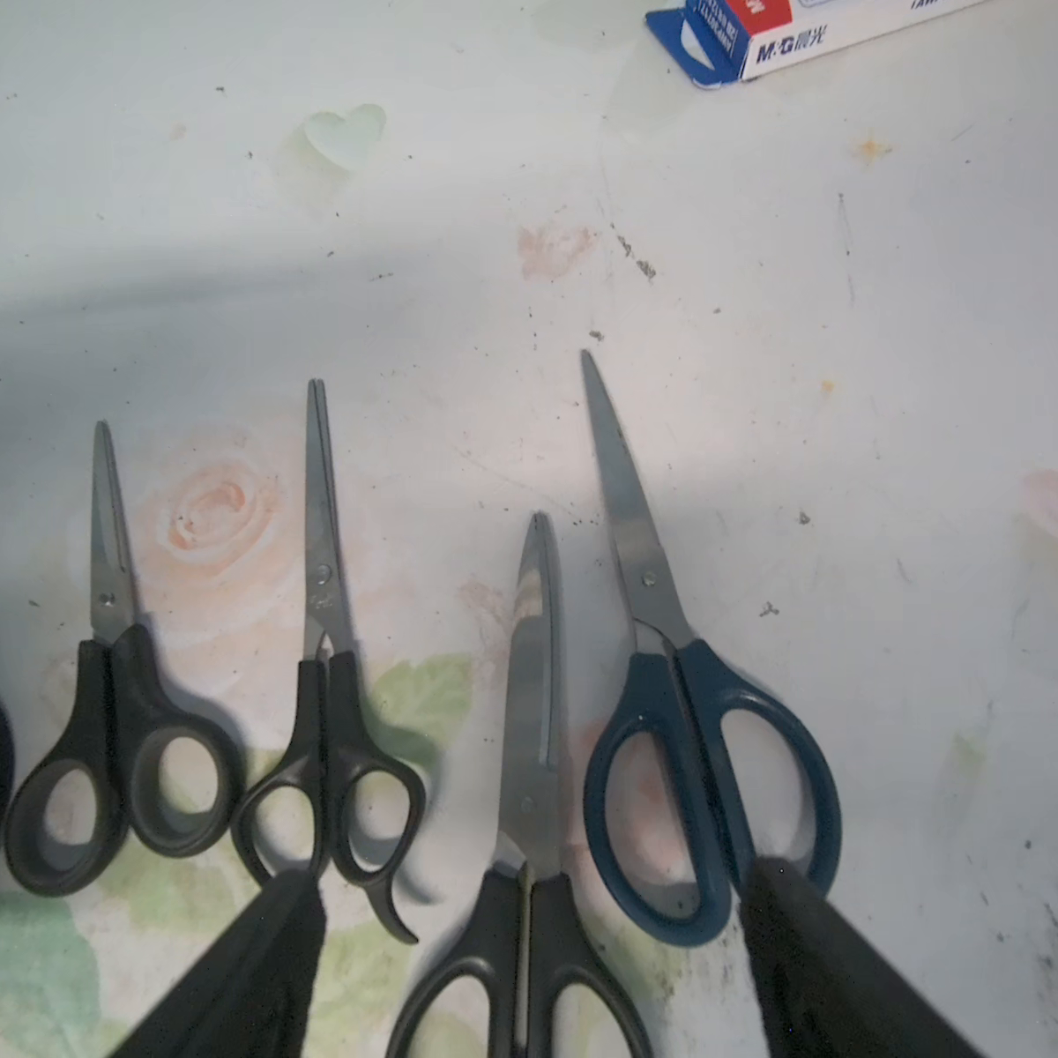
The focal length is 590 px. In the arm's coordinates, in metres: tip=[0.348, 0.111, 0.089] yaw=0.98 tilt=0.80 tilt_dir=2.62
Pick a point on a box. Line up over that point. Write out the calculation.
Box: pixel (728, 41)
Where the gripper would land: (532, 832)
Gap right in the picture: about 0.080 m
Gap up in the picture: about 0.279 m
Picture right, in the arm's axes = (cos(yaw), sin(yaw)) = (cos(0.98), sin(0.98)) = (0.557, 0.830)
Picture up, in the arm's axes = (-sin(yaw), cos(yaw)) = (-0.830, 0.557)
Move = gap right * picture right + gap up * picture up = 0.080 * (0.557, 0.830) + 0.279 * (-0.830, 0.557) = (-0.187, 0.222) m
Goal = tip + move = (0.348, 0.111) + (-0.187, 0.222) = (0.161, 0.333) m
Length of the move = sqrt((-0.187)^2 + 0.222^2) = 0.290 m
Lined up already (within 0.02 m)? 0.290 >= 0.02, so no
